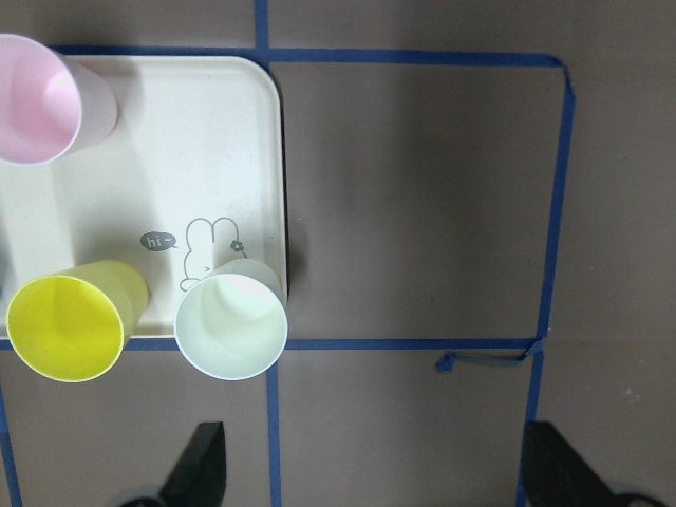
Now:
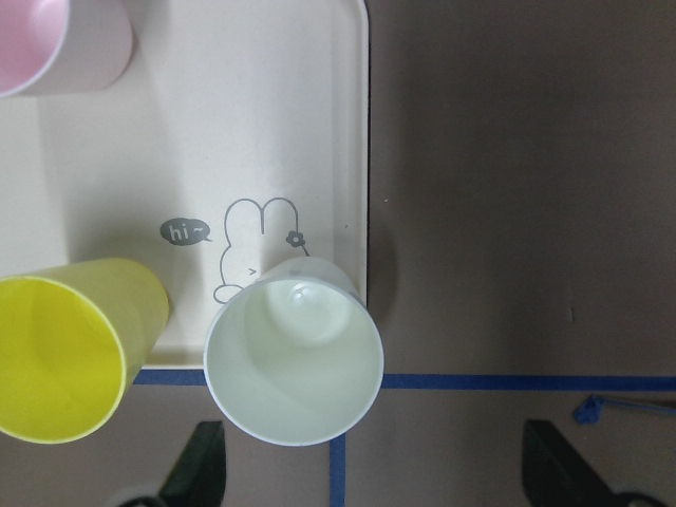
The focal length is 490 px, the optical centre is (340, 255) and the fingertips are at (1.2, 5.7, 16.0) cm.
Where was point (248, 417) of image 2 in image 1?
[205, 364]
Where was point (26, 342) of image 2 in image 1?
[51, 320]
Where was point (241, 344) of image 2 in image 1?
[199, 319]
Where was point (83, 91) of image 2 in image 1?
[85, 148]
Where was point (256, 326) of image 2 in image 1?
[209, 307]
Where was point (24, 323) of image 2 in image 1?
[50, 307]
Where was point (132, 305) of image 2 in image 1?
[125, 294]
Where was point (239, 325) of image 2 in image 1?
[197, 306]
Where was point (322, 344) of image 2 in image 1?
[254, 319]
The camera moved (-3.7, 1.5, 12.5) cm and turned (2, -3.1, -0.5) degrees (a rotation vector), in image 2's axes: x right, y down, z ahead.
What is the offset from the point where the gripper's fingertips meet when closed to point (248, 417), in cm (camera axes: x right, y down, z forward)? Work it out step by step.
Match in image 1: (205, 364)
Lens distortion: small
Corrected for the turn = (205, 364) rotated by (-2, 3.1, 0.5) degrees = (231, 379)
Disparity in y = 379 − 417 = -38 px
Pixels from centre = 379 − 255 = 124 px
Depth = (focal length × move down − pixels from centre × move ahead) ÷ disparity = (490 × 1.5 − 124 × 12.5) ÷ (-38) = (735 − 1550) ÷ (-38) = -815 ÷ (-38) = 21.4 cm
Right of the camera = (x − centre x) × depth ÷ focal length = (248 − 340) × 21.4 ÷ 490 = -4.0 cm
Down from the camera = (y − centre y) × depth ÷ focal length = (417 − 255) × 21.4 ÷ 490 = 7.1 cm
Offset = (right, down, depth) − fingertips = (-4.0, 7.1, 21.4) − (1.2, 5.7, 16.0) = (-5.2, 1.4, 5.4) cm
Is that point where the fingertips would close? no
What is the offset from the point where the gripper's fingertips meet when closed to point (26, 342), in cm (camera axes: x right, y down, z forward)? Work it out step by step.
Match in image 1: (51, 320)
Lens distortion: small
Corrected for the turn = (51, 320) rotated by (-2, 3.1, 0.5) degrees = (84, 333)
Disparity in x = 84 − 26 = 58 px
Pixels from centre = 84 − 340 = -256 px
Depth = (focal length × move right − pixels from centre × move ahead) ÷ disparity = (490 × (-3.7) − (-256) × 12.5) ÷ 58 = (-1813 − (-3200)) ÷ 58 = 1387 ÷ 58 = 23.9 cm
Right of the camera = (x − centre x) × depth ÷ focal length = (26 − 340) × 23.9 ÷ 490 = -15.3 cm
Down from the camera = (y − centre y) × depth ÷ focal length = (342 − 255) × 23.9 ÷ 490 = 4.2 cm
Offset = (right, down, depth) − fingertips = (-15.3, 4.2, 23.9) − (1.2, 5.7, 16.0) = (-16.5, -1.5, 7.9) cm
Is that point where the fingertips would close? no
